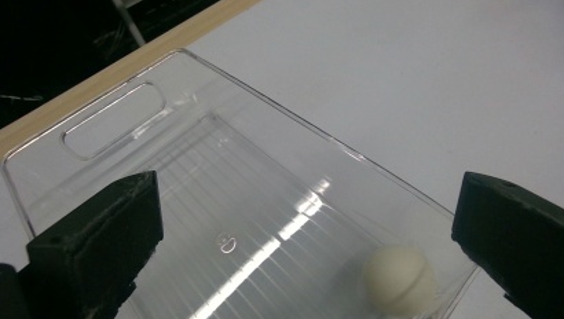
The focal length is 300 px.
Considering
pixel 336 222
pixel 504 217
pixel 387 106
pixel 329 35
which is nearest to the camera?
pixel 504 217

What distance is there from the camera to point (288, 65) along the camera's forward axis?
1.107 ft

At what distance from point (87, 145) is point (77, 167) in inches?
1.08

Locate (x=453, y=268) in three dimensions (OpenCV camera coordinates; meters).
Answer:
(0.112, 0.072, 0.194)

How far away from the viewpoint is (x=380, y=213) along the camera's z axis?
22.2 centimetres

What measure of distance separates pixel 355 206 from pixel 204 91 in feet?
0.684

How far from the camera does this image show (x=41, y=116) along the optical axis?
36.4 centimetres

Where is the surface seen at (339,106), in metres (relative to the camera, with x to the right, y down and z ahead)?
(0.056, -0.052, 0.291)

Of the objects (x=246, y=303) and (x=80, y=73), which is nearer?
(x=246, y=303)

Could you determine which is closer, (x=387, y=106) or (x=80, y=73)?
(x=387, y=106)

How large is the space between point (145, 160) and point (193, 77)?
0.120 metres

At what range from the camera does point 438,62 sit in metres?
0.308

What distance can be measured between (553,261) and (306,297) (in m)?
0.156

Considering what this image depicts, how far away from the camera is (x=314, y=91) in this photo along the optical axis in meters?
0.307

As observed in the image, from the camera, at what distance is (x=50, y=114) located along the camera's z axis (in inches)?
14.25

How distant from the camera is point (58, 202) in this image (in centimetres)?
26.8

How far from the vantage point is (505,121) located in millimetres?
255
